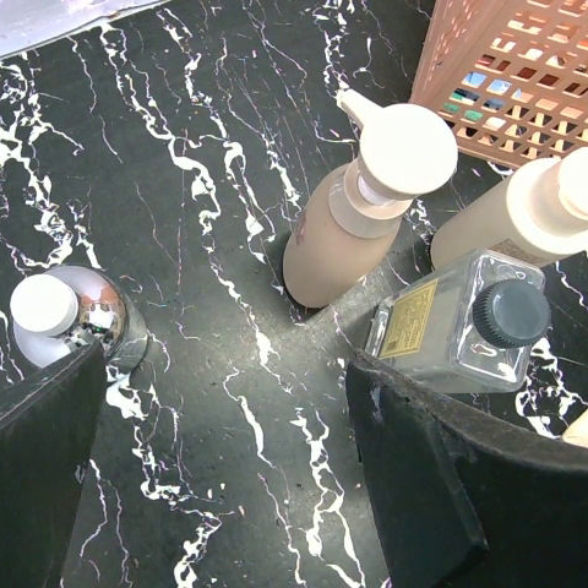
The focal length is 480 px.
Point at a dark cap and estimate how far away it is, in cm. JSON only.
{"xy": [511, 311], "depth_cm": 24.3}
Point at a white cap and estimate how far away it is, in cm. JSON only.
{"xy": [45, 306], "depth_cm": 24.7}
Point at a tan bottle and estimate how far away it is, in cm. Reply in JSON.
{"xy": [344, 232], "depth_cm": 29.1}
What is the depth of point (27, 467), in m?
0.094
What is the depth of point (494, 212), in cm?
33.5
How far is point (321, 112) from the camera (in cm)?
46.4
